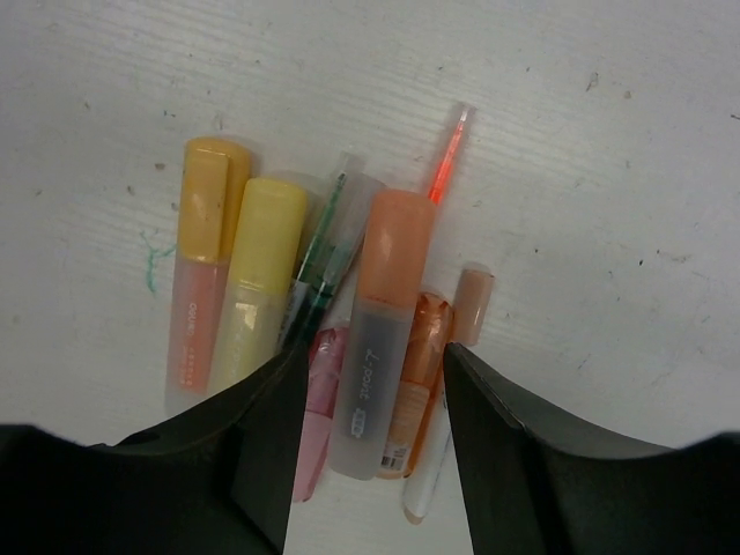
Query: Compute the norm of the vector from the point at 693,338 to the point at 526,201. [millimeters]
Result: 101 millimeters.
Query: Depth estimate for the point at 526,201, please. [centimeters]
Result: 18.4 centimeters.
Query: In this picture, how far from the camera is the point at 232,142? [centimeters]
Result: 16.7 centimeters.
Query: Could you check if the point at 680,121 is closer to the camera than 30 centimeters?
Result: Yep.
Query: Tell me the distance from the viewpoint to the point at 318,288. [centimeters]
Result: 18.4 centimeters.
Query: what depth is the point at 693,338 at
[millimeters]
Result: 202 millimeters.
